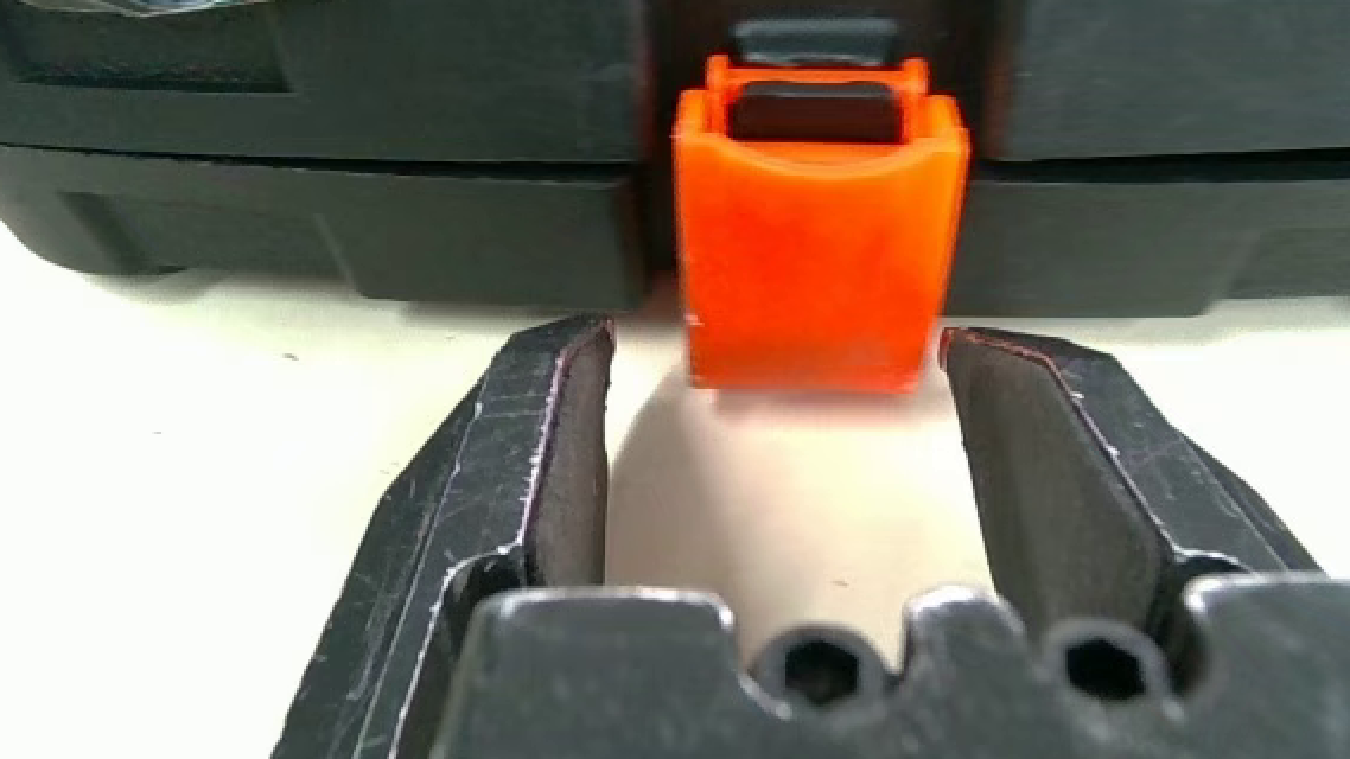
The orange latch is approximately 0.029 m in width.
